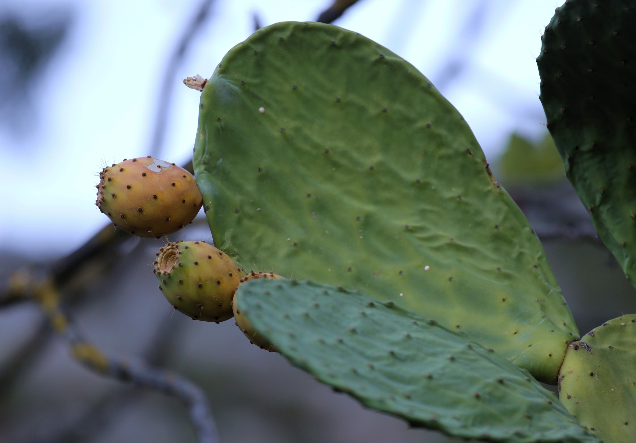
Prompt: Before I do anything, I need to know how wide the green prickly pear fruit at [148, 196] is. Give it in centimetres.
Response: 5.2 cm

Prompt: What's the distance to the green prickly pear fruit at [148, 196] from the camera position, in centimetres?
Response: 50.8 cm

